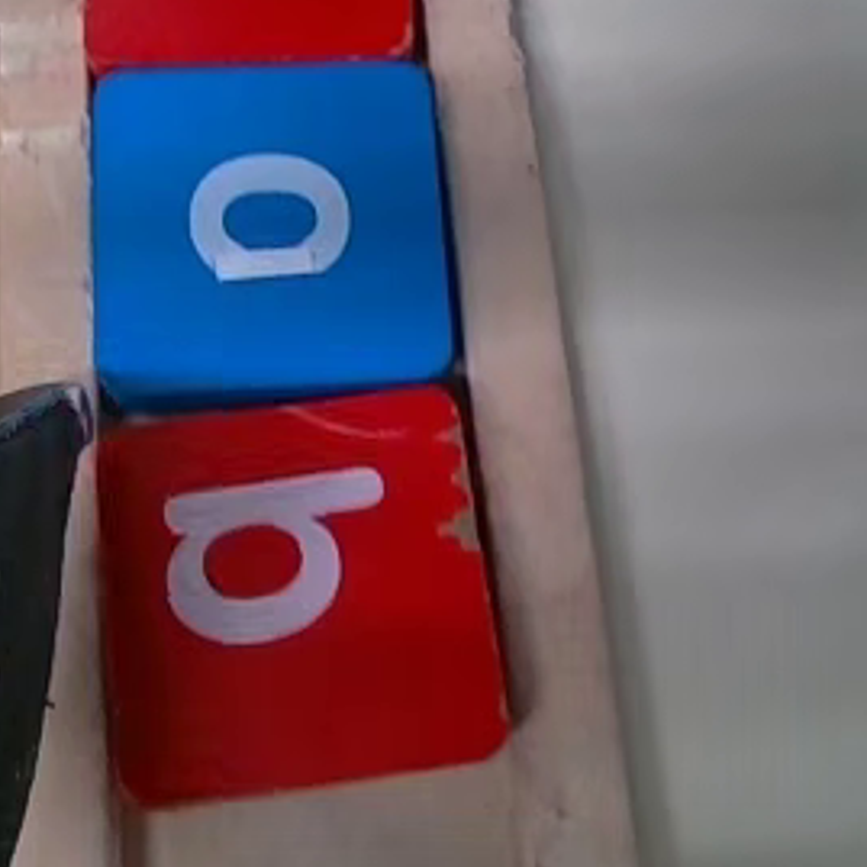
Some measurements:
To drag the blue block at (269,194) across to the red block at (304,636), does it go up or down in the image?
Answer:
down
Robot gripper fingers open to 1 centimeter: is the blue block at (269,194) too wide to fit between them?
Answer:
yes
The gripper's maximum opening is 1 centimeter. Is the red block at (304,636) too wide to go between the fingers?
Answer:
yes
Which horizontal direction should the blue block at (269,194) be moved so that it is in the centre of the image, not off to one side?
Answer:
right
